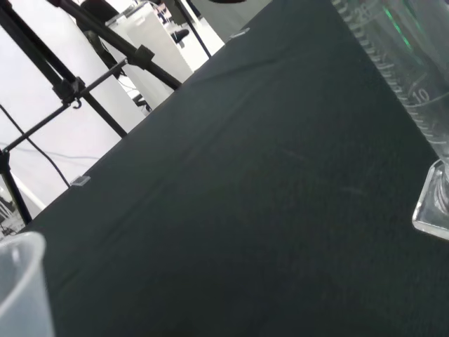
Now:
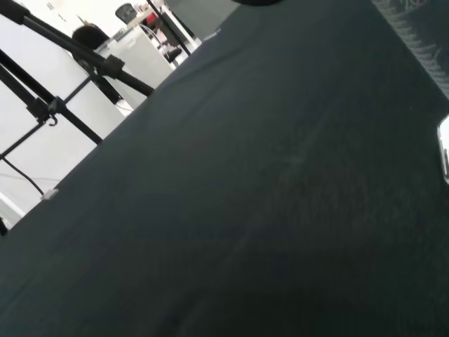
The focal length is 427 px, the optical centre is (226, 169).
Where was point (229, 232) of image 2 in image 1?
[292, 251]
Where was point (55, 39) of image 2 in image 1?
[87, 25]
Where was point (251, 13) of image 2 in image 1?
[283, 18]
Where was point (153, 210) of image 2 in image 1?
[205, 217]
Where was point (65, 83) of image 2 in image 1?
[72, 56]
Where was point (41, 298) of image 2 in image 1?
[97, 288]
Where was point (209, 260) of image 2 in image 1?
[276, 276]
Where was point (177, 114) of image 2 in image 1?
[214, 118]
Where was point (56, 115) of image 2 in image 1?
[81, 99]
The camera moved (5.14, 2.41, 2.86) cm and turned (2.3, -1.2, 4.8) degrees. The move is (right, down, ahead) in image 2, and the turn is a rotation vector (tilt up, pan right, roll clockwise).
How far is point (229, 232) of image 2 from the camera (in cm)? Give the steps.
Same point in image 1: (292, 251)
Lens distortion: small
With the camera's turn undone = (292, 251) rotated by (-2.3, 1.2, -4.8) degrees = (309, 263)
Parallax in x = 309 - 229 = 80 px
Pixels from centre = 309 - 226 = 83 px
Depth = (focal length × move right - pixels from centre × move ahead) / parallax = (427 × 5.14 - 83 × 2.86) / 80 = (2194.78 - 237.38) / 80 = 1957.4 / 80 = 24.5 cm
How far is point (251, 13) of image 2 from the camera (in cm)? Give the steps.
Same point in image 1: (283, 18)
Lens distortion: small
With the camera's turn undone = (283, 18) rotated by (-2.3, 1.2, -4.8) degrees = (279, 32)
Parallax in x = 279 - 251 = 28 px
Pixels from centre = 279 - 226 = 53 px
Depth = (focal length × move right - pixels from centre × move ahead) / parallax = (427 × 5.14 - 53 × 2.86) / 28 = (2194.78 - 151.58) / 28 = 2043.2 / 28 = 73.0 cm
